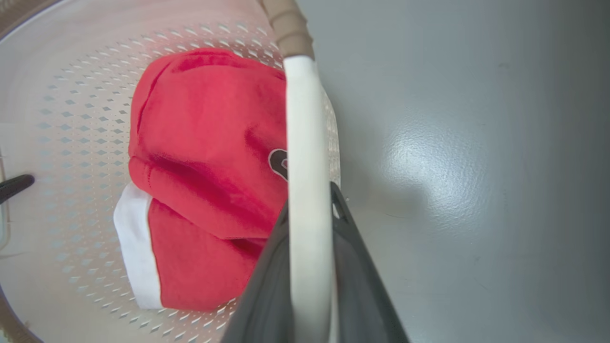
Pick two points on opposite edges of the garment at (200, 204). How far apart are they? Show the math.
Actual span ≈ 19.0 cm
Edges: (184, 309), (225, 50)
Apparent span = √((225 - 184)² + (309 - 50)²) = 262 px
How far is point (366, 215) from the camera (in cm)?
20.8
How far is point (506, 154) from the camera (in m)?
0.169
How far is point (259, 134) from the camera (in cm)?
13.3
